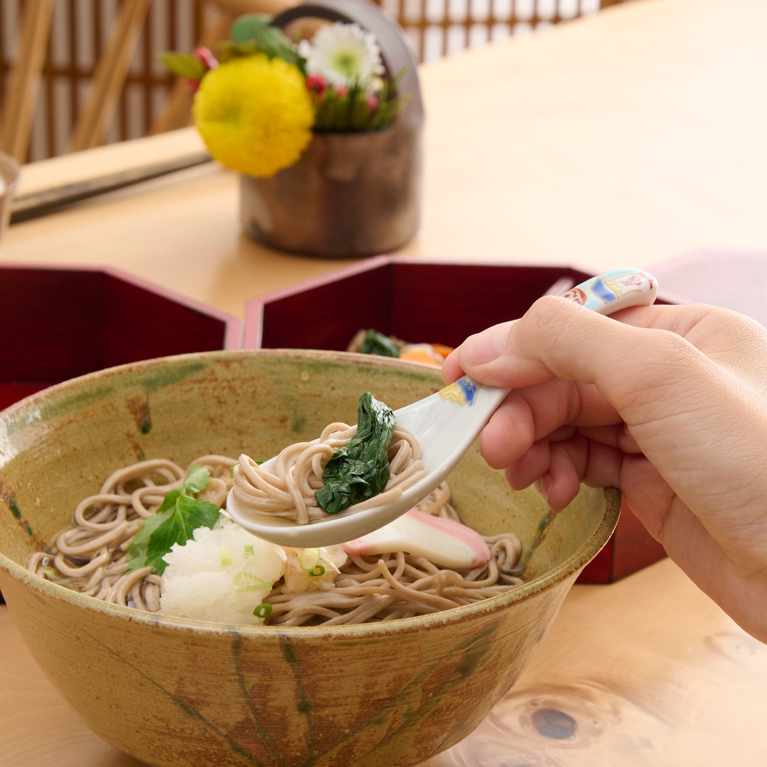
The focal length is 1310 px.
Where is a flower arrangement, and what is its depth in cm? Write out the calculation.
Pixel: (284, 92)
Edges: (195, 101), (404, 73)
Size in the image = √((404 - 195)² + (101 - 73)²) = 211 px
Actual size ≈ 9.5 cm
Depth = focal length × actual size / size in the image = 1310 × 9.5 / 211 = 59.0 cm
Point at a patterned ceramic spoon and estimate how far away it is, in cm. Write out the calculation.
Pixel: (441, 431)
Edges: (281, 544), (649, 274)
Size in the image = √((649 - 281)² + (544 - 274)²) = 456 px
Actual size ≈ 12.9 cm
Depth = focal length × actual size / size in the image = 1310 × 12.9 / 456 = 37.1 cm
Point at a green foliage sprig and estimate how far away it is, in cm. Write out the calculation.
Pixel: (359, 107)
Edges: (314, 119), (409, 94)
Size in the image = √((409 - 314)² + (119 - 94)²) = 98 px
Actual size ≈ 4.5 cm
Depth = focal length × actual size / size in the image = 1310 × 4.5 / 98 = 60.2 cm
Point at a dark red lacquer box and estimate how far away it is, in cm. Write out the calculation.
Pixel: (432, 320)
Edges: (333, 271), (662, 547)
Size in the image = √((662 - 333)² + (547 - 271)²) = 429 px
Actual size ≈ 17.2 cm
Depth = focal length × actual size / size in the image = 1310 × 17.2 / 429 = 52.5 cm
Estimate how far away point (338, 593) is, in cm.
37.3
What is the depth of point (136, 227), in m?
0.680
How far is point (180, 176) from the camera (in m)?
0.760
